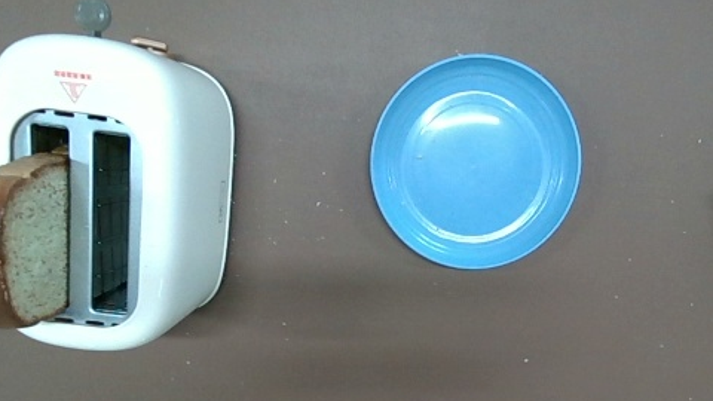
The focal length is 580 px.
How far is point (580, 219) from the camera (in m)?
0.580
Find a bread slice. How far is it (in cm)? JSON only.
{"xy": [17, 213], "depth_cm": 34.3}
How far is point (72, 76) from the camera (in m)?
0.377
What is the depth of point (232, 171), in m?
0.538
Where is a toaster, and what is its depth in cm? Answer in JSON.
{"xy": [141, 119], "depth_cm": 38.8}
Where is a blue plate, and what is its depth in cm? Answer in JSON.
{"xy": [476, 146], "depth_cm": 55.2}
